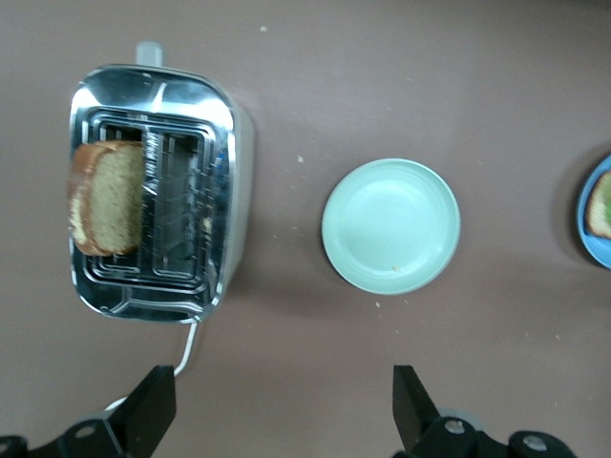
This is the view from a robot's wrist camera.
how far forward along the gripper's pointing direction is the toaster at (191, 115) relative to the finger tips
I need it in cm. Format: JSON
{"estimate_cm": 18.3}
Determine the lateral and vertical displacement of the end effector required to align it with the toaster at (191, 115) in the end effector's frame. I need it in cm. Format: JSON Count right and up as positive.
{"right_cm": -9.6, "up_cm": 15.3}
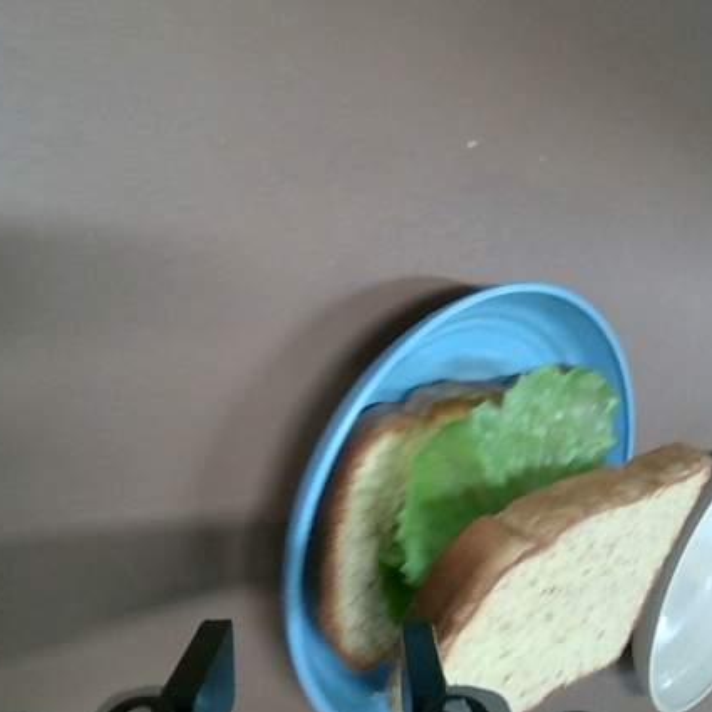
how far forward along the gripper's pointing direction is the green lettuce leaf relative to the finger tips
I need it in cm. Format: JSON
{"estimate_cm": 7.5}
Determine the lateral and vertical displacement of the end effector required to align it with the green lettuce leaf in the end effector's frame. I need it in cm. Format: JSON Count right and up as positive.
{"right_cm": 6.3, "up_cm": 3.6}
